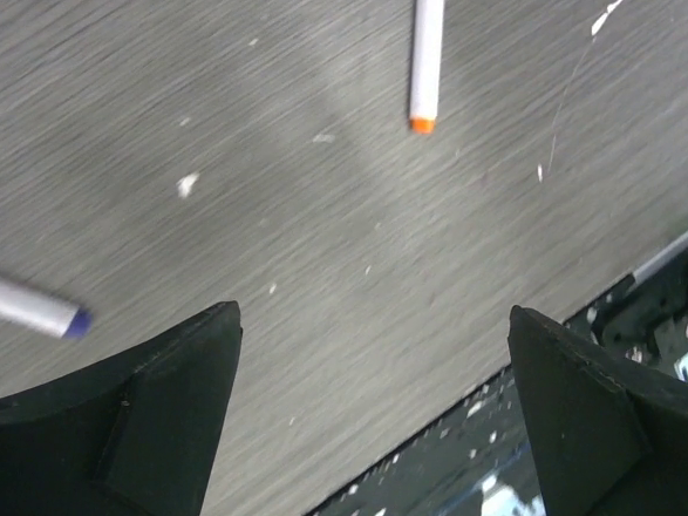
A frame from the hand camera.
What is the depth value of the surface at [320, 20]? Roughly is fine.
The depth is 0.22 m.
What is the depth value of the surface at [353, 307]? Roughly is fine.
The depth is 0.27 m.
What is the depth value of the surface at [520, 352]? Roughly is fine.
The depth is 0.13 m.
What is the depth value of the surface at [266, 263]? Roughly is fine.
The depth is 0.25 m.
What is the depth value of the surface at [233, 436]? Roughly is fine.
The depth is 0.27 m.
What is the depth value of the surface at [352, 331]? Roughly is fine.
The depth is 0.27 m.
